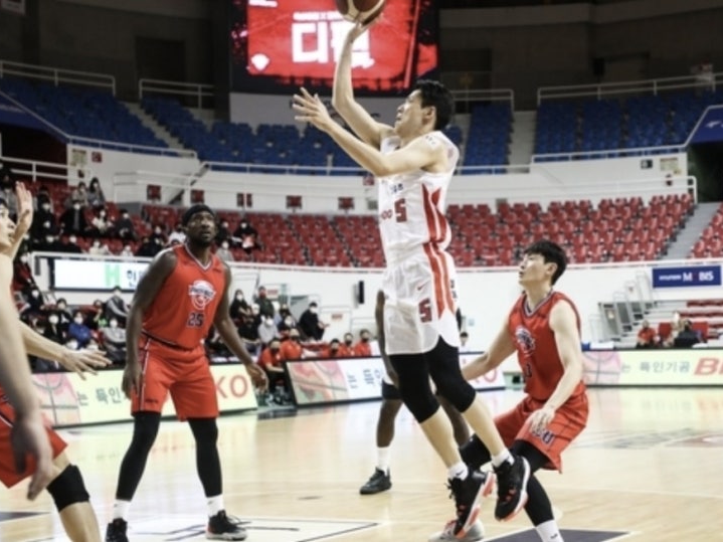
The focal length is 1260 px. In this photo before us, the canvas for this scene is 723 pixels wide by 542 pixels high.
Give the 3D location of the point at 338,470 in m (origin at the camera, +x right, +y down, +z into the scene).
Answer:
(-0.22, 1.87, 11.82)

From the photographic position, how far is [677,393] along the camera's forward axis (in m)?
23.7

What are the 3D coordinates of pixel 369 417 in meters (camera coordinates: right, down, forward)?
(0.12, 2.27, 19.38)

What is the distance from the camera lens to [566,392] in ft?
20.7

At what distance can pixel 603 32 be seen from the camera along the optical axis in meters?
41.4

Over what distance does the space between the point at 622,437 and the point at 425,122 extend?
27.4 ft

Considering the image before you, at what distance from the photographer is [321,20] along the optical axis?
35.2 meters

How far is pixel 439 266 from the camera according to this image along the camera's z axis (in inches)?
278

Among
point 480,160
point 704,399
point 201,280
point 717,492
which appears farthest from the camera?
point 480,160

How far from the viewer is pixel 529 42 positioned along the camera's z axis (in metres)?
41.5

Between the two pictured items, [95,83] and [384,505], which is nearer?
[384,505]

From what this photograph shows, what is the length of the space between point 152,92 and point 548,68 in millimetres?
12987

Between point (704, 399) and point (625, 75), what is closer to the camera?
point (704, 399)

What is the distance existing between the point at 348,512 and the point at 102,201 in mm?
19355

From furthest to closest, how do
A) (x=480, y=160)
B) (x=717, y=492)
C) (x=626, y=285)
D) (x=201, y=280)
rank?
(x=480, y=160), (x=626, y=285), (x=717, y=492), (x=201, y=280)

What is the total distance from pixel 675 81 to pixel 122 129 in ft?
58.3

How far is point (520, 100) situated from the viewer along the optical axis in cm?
4133

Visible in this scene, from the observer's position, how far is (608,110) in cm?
3889

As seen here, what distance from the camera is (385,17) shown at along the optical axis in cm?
3560

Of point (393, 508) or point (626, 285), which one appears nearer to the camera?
point (393, 508)

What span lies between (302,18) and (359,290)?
8.54 meters

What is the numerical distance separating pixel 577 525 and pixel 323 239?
25868 millimetres

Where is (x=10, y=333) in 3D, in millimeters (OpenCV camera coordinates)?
(-834, 148, 2982)
